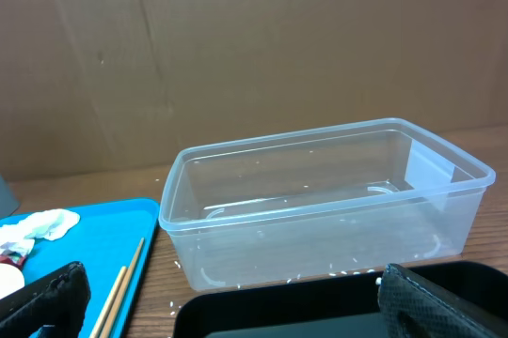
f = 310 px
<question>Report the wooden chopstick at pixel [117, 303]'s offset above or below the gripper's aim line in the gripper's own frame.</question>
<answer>0.192 m down</answer>
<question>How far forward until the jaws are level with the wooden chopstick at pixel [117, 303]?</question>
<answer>about 0.158 m</answer>
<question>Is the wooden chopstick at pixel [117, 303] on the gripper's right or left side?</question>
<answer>left</answer>
